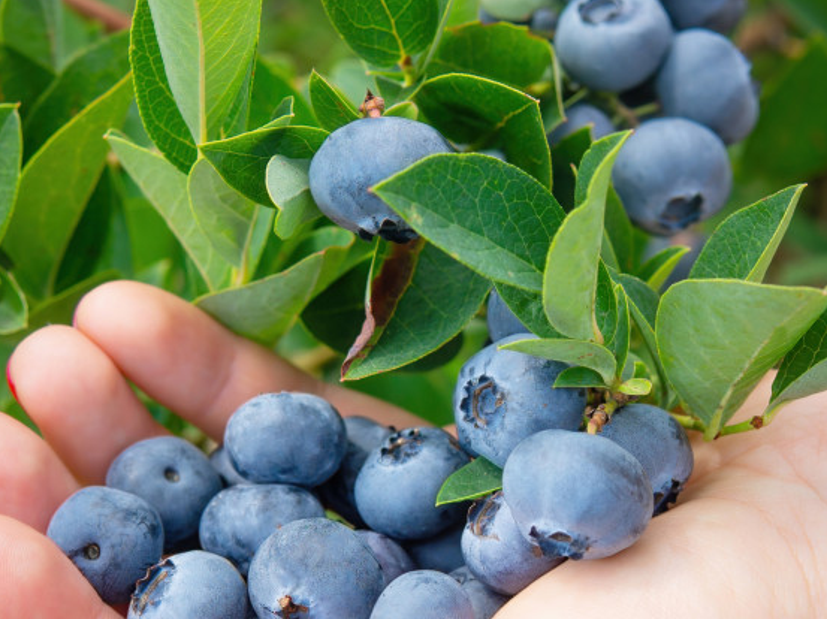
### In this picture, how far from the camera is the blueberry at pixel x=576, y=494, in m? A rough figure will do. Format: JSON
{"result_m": 0.16}

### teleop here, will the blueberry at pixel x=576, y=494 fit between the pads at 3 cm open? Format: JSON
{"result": true}

